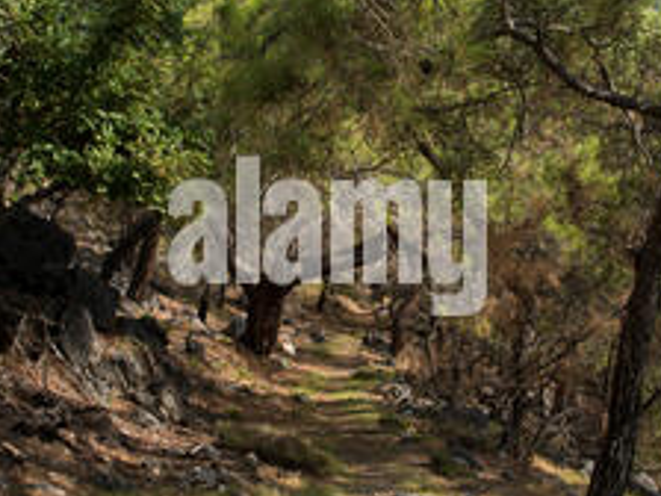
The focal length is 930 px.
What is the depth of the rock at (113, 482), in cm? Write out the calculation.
Edge pixels: (92, 480), (129, 481)
Physical size ≈ 30.8 cm
Size in pixels = sqrt((129 - 92)^2 + (481 - 480)^2) = 37 px
Depth = focal length * physical size / size in pixels = 930 * 30.8 / 37 = 774.2 cm
